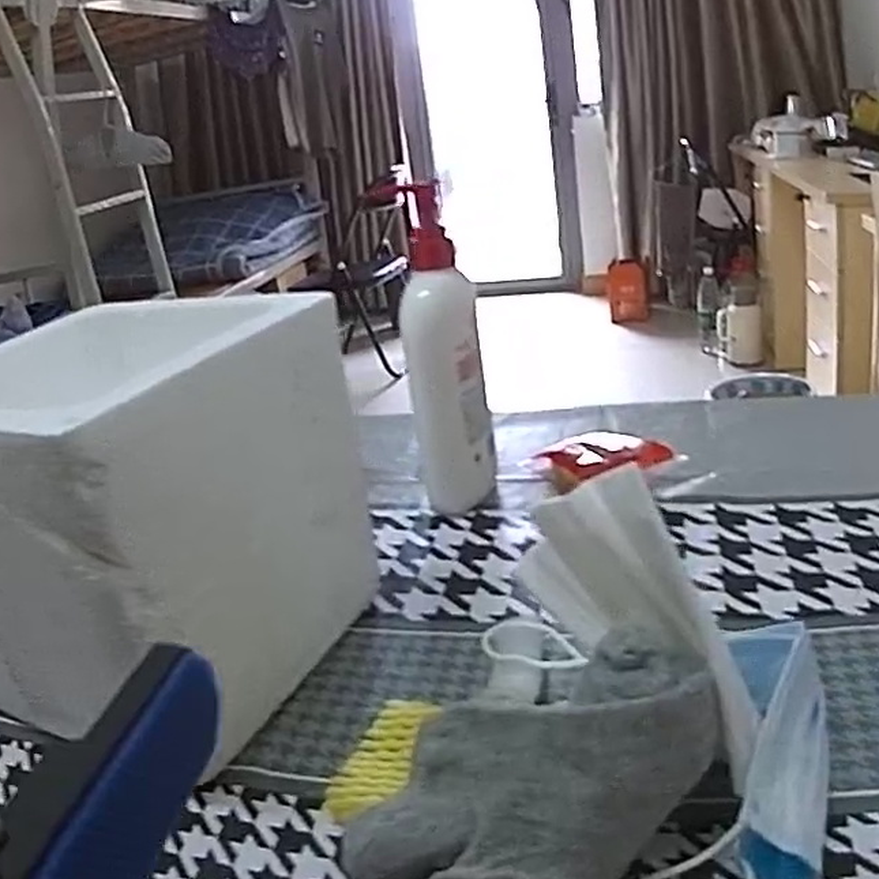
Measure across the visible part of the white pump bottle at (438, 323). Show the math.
True span ~ 19.8 cm
Opposite edges: (422, 185), (462, 512)
Span in the image = sqrt((462 - 422)**2 + (512 - 185)**2) = 329 px
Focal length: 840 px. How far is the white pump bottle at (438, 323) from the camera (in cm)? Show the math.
Distance = focal length * true span / span in the image = 840 * 19.8 / 329 = 50.6 cm
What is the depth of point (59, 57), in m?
2.496
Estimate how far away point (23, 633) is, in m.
0.289
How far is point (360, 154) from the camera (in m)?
3.852
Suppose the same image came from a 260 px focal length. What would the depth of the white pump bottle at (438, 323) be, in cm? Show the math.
Distance = focal length * true span / span in the image = 260 * 19.8 / 329 = 15.6 cm
